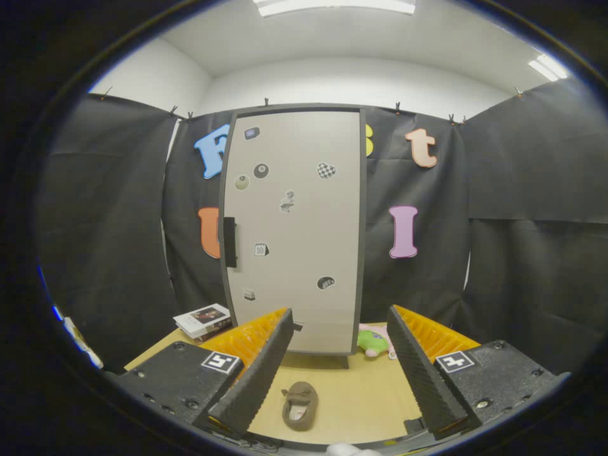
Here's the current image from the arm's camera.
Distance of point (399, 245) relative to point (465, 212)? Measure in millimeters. 493 millimeters.
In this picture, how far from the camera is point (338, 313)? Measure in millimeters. 520 millimeters.
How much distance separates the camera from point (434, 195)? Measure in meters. 0.979 meters.
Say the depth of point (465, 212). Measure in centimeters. 95.8 centimeters.
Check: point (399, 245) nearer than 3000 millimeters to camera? Yes.
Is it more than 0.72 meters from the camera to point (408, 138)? Yes.
